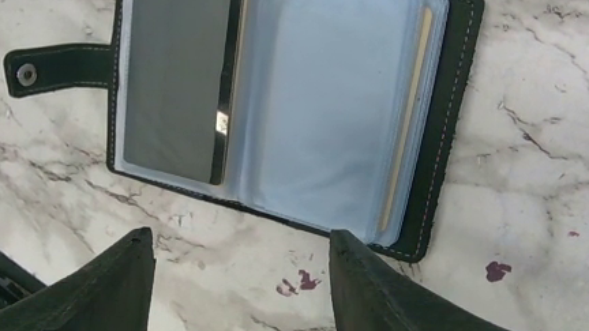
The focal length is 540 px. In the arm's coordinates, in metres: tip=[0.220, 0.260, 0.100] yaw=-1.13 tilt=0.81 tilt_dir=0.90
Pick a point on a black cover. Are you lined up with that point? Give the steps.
Black cover: at (55, 60)
Where the gripper would land if lowered straight down: (324, 192)
Error right in the picture ~ -0.122 m
Error up in the picture ~ 0.055 m
Picture right, in the arm's axes = (cos(yaw), sin(yaw)) = (cos(-1.13), sin(-1.13)) = (0.427, -0.904)
Picture up, in the arm's axes = (-sin(yaw), cos(yaw)) = (0.904, 0.427)
Move = error right * picture right + error up * picture up = -0.122 * (0.427, -0.904) + 0.055 * (0.904, 0.427) = (-0.002, 0.134) m
Target = tip + move = (0.220, 0.260) + (-0.002, 0.134) = (0.218, 0.394) m
Distance to move = sqrt((-0.002)**2 + 0.134**2) = 0.134 m
Lined up (within 0.02 m)? 0.134 >= 0.02, so no
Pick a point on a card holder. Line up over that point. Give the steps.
Card holder: at (291, 97)
Where the gripper would land if lowered straight down: (324, 192)
Error right in the picture ~ -0.013 m
Error up in the picture ~ 0.037 m
Picture right, in the arm's axes = (cos(yaw), sin(yaw)) = (cos(-1.13), sin(-1.13)) = (0.427, -0.904)
Picture up, in the arm's axes = (-sin(yaw), cos(yaw)) = (0.904, 0.427)
Move = error right * picture right + error up * picture up = -0.013 * (0.427, -0.904) + 0.037 * (0.904, 0.427) = (0.028, 0.028) m
Target = tip + move = (0.220, 0.260) + (0.028, 0.028) = (0.248, 0.288) m
Distance to move = sqrt(0.028**2 + 0.028**2) = 0.040 m
Lined up before moving (within 0.02 m)? 0.040 >= 0.02, so no
